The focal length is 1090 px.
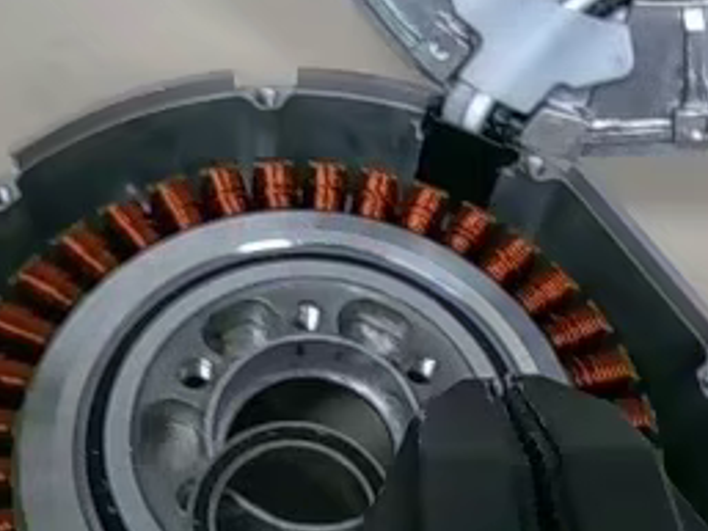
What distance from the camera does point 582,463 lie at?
74 mm

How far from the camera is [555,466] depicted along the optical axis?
7.6cm

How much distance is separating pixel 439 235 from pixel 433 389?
2.5 centimetres

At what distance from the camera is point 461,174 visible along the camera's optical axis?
0.14m

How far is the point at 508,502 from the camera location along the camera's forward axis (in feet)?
0.24

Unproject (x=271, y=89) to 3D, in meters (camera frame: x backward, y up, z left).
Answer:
(-0.135, 0.022, 0.010)

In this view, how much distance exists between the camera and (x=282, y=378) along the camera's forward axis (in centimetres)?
11.7

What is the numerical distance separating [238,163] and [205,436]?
0.127 ft

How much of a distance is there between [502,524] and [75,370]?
0.195ft

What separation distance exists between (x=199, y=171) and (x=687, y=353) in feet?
0.20

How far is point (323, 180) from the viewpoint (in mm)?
135

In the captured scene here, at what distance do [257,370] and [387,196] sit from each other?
0.03m

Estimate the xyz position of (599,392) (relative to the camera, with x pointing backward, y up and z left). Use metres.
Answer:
(-0.124, -0.015, -0.028)

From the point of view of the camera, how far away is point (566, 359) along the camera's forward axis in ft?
0.41

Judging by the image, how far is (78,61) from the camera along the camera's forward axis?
0.17 m

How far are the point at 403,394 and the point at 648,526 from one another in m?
0.05

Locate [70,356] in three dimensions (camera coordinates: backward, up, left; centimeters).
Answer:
(-11.5, -1.0, 3.0)

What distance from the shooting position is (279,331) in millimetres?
120
